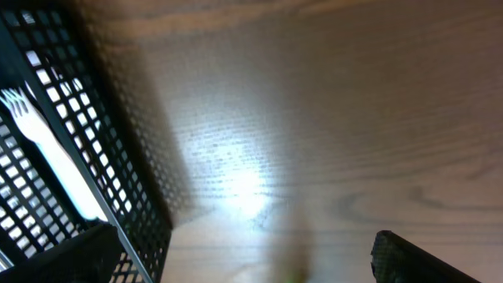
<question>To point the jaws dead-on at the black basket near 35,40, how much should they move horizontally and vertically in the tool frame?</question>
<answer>Left 5.4 inches, up 2.5 inches.</answer>
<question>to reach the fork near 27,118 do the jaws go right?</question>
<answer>No.</answer>
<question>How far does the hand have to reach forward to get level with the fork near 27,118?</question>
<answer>~6.6 inches.</answer>
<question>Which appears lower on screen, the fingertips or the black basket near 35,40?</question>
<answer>The fingertips.</answer>
